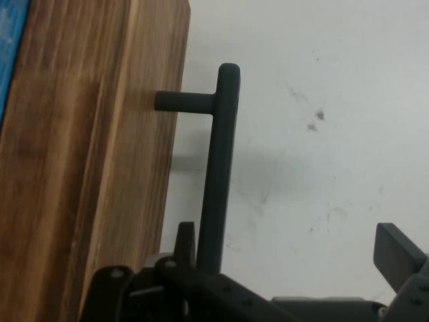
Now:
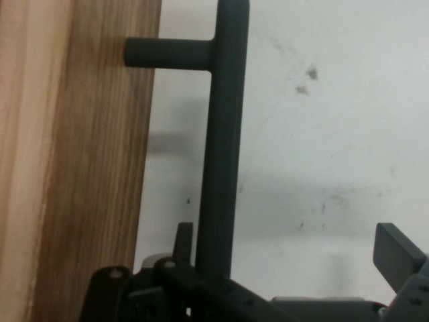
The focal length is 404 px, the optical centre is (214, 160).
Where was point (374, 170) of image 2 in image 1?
[367, 189]
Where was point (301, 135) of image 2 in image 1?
[312, 162]
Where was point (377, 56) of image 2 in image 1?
[369, 102]
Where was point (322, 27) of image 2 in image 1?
[327, 79]
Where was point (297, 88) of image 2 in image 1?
[308, 126]
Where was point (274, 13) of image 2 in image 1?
[291, 69]
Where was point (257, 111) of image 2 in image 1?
[278, 142]
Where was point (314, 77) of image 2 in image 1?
[322, 118]
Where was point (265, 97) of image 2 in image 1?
[284, 132]
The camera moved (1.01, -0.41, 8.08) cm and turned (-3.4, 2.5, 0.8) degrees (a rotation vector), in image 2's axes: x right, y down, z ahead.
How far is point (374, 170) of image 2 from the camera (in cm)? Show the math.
Match in image 1: (367, 189)
Lens distortion: small
Corrected for the turn = (367, 189) rotated by (3.4, -2.5, -0.8) degrees = (347, 163)
Parallax in x = 347 − 374 = -27 px
Pixels from centre = 347 − 214 = 133 px
Depth = (focal length × move right − pixels from centre × move ahead) ÷ parallax = (404 × 1.01 − 133 × 8.08) ÷ (-27) = (408.04 − 1074.64) ÷ (-27) = -666.6 ÷ (-27) = 24.7 cm
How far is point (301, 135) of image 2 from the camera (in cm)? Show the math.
Match in image 1: (312, 162)
Lens distortion: small
Corrected for the turn = (312, 162) rotated by (3.4, -2.5, -0.8) degrees = (294, 137)
Parallax in x = 294 − 301 = -7 px, too small to triangulate
Depth ≈ 25.1 cm
